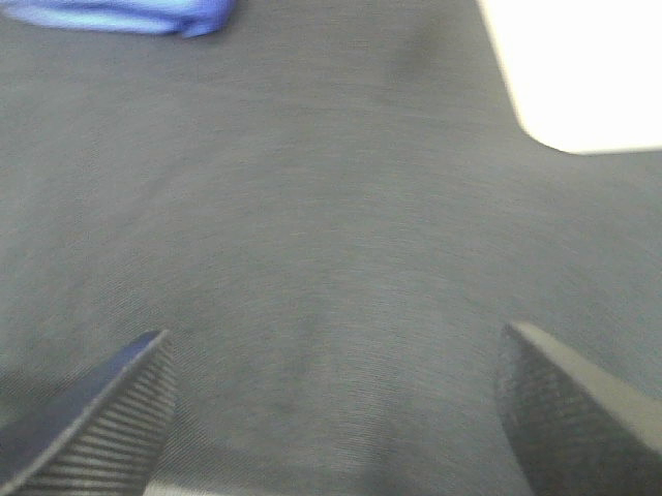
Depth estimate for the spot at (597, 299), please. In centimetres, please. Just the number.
32.9
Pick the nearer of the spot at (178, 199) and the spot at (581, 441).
spot at (581, 441)
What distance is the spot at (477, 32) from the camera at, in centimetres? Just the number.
43.4
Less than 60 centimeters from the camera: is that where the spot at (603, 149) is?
Yes
